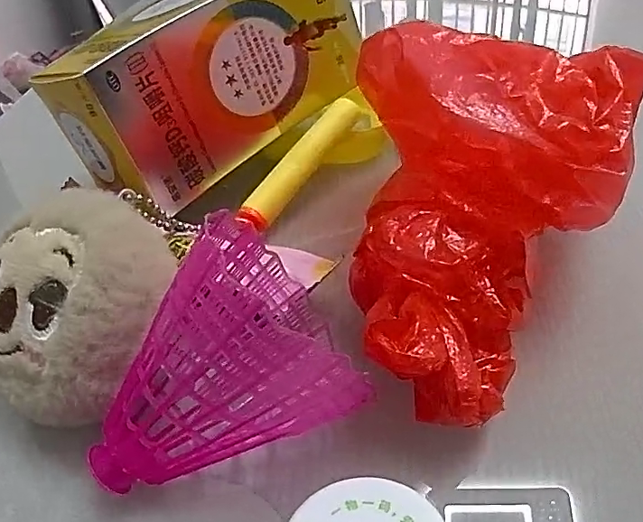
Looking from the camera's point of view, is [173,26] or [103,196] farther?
[173,26]

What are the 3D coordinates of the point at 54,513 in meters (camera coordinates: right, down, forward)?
(-0.076, 0.066, 0.129)

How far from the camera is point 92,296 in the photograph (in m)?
0.125

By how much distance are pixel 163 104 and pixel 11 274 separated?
0.255 feet

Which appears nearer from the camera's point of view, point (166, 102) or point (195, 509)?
point (195, 509)

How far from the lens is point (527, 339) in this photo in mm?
165

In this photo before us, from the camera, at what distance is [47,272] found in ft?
0.433

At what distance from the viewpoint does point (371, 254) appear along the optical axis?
5.83 inches

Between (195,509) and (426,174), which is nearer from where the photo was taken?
(195,509)

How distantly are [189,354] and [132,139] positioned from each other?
100mm

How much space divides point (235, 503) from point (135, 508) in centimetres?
2.8

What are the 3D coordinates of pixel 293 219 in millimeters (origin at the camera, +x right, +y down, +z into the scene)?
(-11, -16, 217)

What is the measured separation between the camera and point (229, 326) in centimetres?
10.3

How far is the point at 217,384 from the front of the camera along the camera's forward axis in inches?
4.24

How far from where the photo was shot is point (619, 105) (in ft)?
0.454

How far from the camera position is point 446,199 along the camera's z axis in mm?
147

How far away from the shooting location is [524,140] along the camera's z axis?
135mm

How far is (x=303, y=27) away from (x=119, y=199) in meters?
0.109

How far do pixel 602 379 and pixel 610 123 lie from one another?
7.7 centimetres

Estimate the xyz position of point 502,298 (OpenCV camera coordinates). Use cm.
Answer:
(4.8, 0.9, 14.3)

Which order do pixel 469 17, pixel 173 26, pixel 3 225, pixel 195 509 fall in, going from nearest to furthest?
1. pixel 195 509
2. pixel 173 26
3. pixel 3 225
4. pixel 469 17

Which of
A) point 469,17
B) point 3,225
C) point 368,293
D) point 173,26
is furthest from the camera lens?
point 469,17

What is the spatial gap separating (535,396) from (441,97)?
8.8 centimetres
